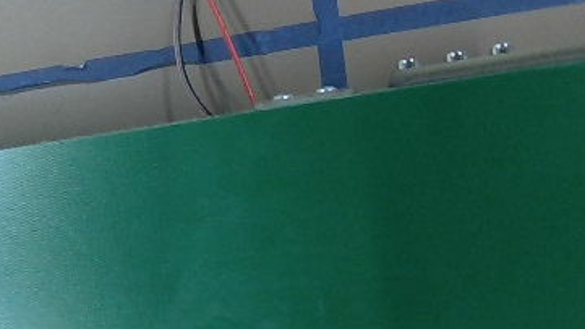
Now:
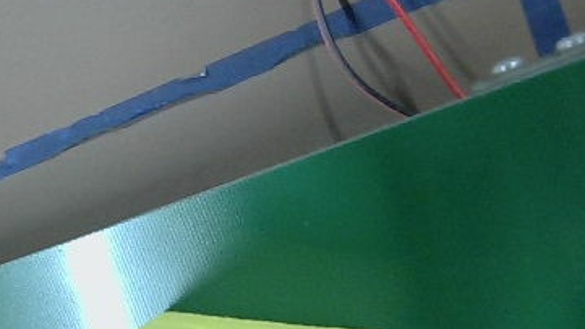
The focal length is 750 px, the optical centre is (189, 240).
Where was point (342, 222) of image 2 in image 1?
[149, 181]
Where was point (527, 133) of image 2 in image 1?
[281, 143]
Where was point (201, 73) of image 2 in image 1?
[80, 65]
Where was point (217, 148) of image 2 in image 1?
[80, 127]
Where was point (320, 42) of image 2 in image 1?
[173, 63]
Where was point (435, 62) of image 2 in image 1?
[251, 96]
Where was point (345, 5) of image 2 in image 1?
[199, 41]
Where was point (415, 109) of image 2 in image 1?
hidden
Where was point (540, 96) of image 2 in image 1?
[293, 120]
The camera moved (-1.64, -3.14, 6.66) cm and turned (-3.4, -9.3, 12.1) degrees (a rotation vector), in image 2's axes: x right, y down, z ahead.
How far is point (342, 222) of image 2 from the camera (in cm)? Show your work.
In image 1: (149, 181)
Lens distortion: small
Corrected for the turn = (149, 181) rotated by (3.4, 9.3, -12.1) degrees = (254, 133)
Parallax in y = 133 - 222 = -89 px
Pixels from centre = 133 - 240 = -107 px
Depth = (focal length * move down - pixels from centre * move ahead) / parallax = (750 * (-3.14) - (-107) * 6.66) / (-89) = (-2355 - (-712.62)) / (-89) = -1642.38 / (-89) = 18.5 cm
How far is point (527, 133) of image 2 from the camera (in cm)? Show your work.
In image 1: (281, 143)
Lens distortion: small
Corrected for the turn = (281, 143) rotated by (3.4, 9.3, -12.1) degrees = (380, 63)
Parallax in x = 380 - 527 = -147 px
Pixels from centre = 380 - 189 = 191 px
Depth = (focal length * move right - pixels from centre * move ahead) / parallax = (750 * (-1.64) - 191 * 6.66) / (-147) = (-1230 - 1272.06) / (-147) = -2502.06 / (-147) = 17.0 cm
